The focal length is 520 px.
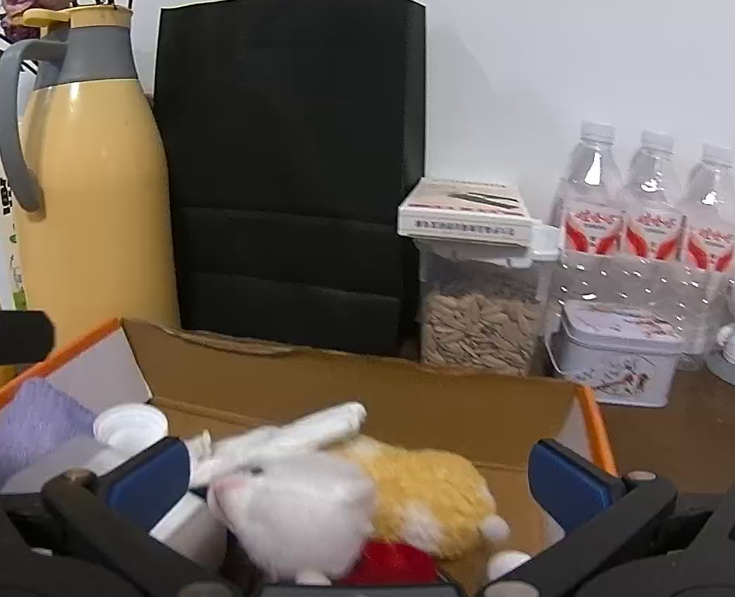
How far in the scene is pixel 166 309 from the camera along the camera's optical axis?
16.37 inches

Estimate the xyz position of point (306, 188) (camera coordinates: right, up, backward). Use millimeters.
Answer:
(-52, 93, -434)

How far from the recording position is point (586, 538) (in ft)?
0.218

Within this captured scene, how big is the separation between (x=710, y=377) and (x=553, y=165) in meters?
0.270

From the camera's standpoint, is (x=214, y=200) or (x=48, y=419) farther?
(x=214, y=200)

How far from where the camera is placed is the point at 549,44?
1.449 ft

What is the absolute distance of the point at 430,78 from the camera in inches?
19.01

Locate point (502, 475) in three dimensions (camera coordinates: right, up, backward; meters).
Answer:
(0.087, -0.112, -0.312)

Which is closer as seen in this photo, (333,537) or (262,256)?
(333,537)

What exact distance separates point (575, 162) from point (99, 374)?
44.6 centimetres

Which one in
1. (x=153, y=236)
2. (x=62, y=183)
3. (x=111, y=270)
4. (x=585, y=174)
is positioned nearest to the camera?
(x=62, y=183)

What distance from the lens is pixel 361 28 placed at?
37.4cm

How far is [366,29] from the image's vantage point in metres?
0.372

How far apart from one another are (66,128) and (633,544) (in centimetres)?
39.9

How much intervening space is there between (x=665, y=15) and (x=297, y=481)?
519 mm

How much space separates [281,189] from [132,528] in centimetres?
39.8

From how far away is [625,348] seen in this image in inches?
15.04

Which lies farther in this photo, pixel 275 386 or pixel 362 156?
pixel 362 156

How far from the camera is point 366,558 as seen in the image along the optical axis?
190 mm

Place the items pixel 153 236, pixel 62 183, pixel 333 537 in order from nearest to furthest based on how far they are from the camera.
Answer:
pixel 333 537
pixel 62 183
pixel 153 236

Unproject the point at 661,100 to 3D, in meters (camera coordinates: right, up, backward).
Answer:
(0.290, 0.198, -0.429)

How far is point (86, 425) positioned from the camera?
0.246m

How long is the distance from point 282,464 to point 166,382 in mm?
211
